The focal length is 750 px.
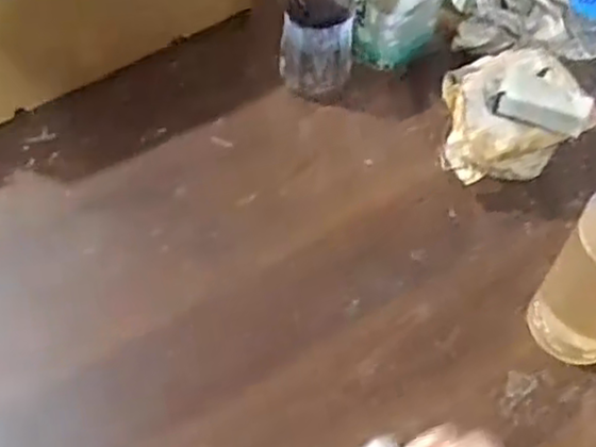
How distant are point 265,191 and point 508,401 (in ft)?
0.798

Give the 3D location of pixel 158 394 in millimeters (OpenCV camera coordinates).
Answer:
(-95, 116, 511)

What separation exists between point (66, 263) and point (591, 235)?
0.364 m

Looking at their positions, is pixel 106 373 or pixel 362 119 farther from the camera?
pixel 362 119

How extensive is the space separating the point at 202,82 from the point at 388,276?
248 millimetres

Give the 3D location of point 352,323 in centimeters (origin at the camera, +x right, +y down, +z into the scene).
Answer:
(3.9, 7.1, 53.7)

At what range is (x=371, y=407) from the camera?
0.500 meters

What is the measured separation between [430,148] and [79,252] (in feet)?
0.969

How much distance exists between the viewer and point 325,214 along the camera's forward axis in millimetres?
591

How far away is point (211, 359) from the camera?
1.728 ft

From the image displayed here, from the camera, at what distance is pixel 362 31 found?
65.7 cm

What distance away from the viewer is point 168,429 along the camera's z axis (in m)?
0.498

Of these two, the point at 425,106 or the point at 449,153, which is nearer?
the point at 449,153

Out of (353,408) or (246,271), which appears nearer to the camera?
(353,408)

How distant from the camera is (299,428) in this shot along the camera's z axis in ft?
1.625

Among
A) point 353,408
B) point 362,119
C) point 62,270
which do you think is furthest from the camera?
point 362,119

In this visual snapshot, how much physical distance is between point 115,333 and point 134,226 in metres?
0.091

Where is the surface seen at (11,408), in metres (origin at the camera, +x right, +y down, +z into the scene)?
(-0.187, 0.120, 0.492)

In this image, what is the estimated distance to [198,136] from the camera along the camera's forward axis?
0.637m

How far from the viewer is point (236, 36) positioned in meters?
0.693

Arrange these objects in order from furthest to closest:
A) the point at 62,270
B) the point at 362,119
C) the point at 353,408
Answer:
the point at 362,119, the point at 62,270, the point at 353,408

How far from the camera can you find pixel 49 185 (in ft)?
1.962

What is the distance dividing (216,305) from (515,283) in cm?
22.5
